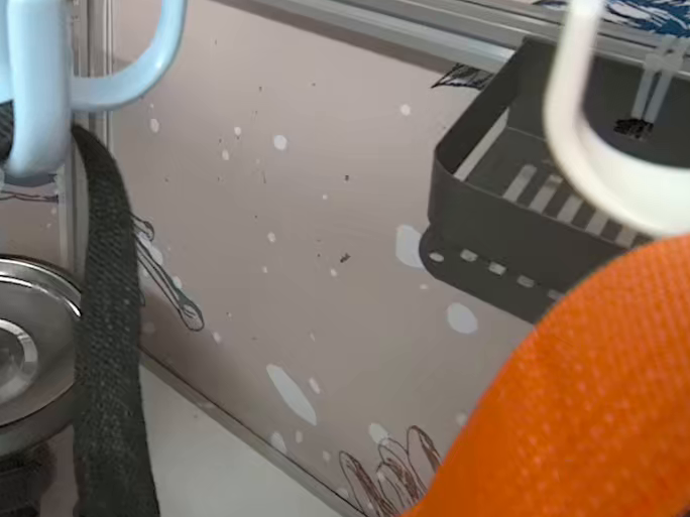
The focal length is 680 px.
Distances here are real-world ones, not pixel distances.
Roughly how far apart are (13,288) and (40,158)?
45.6 centimetres

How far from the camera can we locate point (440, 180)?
1.039 ft

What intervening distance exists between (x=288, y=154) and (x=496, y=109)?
0.743ft

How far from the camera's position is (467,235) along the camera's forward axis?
324mm

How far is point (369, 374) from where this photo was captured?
0.61 meters

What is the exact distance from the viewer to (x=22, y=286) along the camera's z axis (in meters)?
0.52

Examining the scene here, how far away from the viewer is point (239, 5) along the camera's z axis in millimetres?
536

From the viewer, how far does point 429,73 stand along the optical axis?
48.6 centimetres

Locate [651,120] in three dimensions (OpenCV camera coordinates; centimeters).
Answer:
(15.1, -6.8, 37.9)

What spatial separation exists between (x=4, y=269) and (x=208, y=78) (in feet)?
0.77

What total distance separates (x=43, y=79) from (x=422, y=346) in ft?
1.61

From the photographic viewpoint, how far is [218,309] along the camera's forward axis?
0.68m

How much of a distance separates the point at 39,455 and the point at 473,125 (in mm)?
332

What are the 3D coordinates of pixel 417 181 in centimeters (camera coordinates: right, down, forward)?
(4.9, -5.5, 52.5)

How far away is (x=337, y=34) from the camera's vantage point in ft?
1.66

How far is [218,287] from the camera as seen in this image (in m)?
0.67

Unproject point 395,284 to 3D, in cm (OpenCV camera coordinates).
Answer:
(3.5, 1.7, 56.8)

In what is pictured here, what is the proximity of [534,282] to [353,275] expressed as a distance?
0.27 meters
